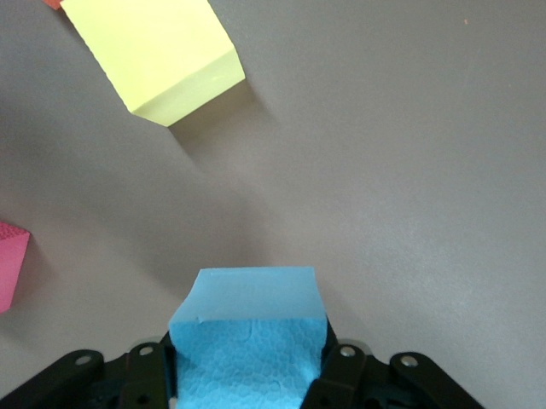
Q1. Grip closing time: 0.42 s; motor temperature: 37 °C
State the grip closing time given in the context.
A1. 0.42 s

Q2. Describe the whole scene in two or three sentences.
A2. A black gripper at the bottom of the view holds a light blue block with a textured face above a plain grey surface. A pale yellow block rests near the top left, and part of a pink block shows at the left edge. A small bit of something reddish is also visible in the top left corner.

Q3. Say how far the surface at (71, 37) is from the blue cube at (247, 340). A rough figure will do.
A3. approximately 224 mm

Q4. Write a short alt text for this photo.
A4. A black gripper holds a blue block over a grey surface with yellow and pink blocks nearby.

